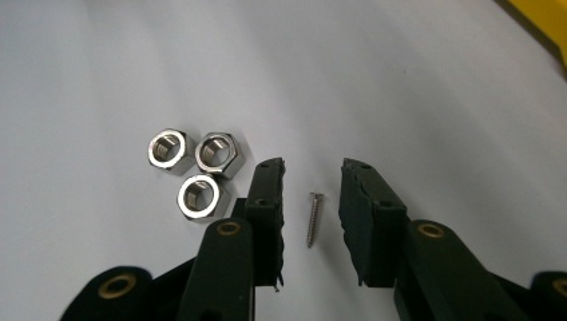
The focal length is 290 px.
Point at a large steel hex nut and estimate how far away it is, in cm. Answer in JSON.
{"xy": [201, 210], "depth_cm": 13.2}
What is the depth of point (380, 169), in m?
0.136
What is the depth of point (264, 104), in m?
0.158
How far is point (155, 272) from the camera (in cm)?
13.8
